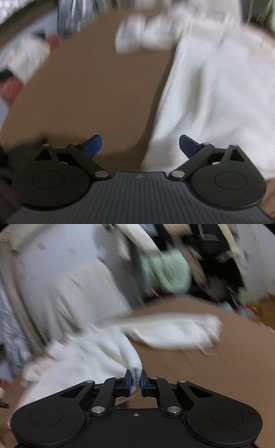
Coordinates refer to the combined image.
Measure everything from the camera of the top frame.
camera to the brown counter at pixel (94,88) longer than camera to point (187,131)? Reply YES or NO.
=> YES
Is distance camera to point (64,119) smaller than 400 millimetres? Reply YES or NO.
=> YES
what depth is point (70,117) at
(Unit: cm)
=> 25.1 centimetres
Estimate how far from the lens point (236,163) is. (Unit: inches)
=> 2.4 inches
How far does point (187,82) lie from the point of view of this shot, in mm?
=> 244 millimetres
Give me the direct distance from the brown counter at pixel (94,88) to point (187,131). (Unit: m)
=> 0.214 metres
